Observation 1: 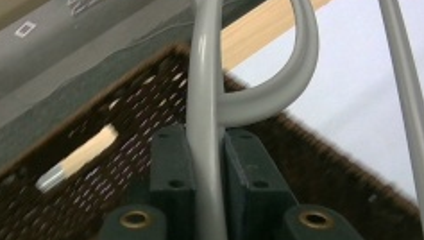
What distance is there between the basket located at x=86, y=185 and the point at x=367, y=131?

Around 0.275 m.

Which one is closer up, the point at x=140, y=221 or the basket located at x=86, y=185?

The point at x=140, y=221.

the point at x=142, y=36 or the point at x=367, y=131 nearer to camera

The point at x=367, y=131.

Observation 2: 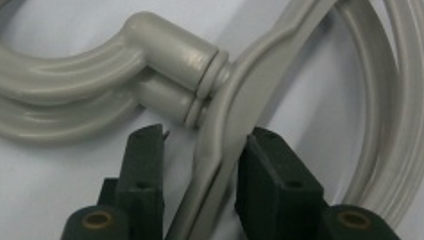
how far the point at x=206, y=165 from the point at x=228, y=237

Around 0.022 m.

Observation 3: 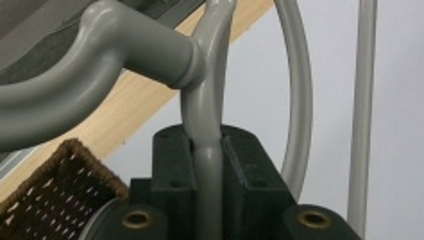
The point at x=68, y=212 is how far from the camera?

Around 0.319 m.

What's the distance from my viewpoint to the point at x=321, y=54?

Around 0.443 m.

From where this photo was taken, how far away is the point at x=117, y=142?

Around 0.450 m.

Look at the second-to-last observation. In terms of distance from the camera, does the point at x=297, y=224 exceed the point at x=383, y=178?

Nope.

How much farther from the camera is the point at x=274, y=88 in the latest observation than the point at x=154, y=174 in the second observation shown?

0.355 m.

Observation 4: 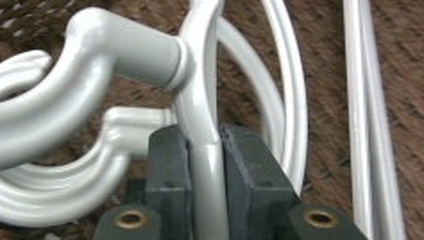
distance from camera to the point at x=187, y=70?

Around 0.094 m.

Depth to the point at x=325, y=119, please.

Around 0.228 m.

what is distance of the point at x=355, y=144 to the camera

Around 0.206 m.

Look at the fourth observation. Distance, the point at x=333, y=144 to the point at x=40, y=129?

Around 0.184 m.

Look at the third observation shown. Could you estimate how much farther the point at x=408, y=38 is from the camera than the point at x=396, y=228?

Around 0.099 m.

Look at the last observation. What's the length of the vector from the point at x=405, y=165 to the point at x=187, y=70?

Around 0.167 m.

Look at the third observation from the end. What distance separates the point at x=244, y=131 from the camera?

Around 0.096 m.

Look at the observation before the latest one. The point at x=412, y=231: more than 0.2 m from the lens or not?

Yep.

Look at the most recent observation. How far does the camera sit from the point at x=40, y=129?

Around 0.069 m.

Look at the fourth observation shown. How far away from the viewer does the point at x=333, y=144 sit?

Around 0.224 m.

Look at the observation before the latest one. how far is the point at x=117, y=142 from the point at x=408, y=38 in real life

Around 0.338 m.

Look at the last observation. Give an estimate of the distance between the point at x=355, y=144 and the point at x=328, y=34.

Around 0.072 m.

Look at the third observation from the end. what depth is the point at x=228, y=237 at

Around 0.100 m.

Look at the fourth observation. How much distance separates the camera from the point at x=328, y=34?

Around 0.240 m.

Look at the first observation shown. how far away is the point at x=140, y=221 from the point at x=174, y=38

Around 1.689 m.

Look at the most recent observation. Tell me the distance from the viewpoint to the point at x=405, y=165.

Around 0.217 m.

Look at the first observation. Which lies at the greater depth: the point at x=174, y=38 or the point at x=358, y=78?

The point at x=174, y=38.

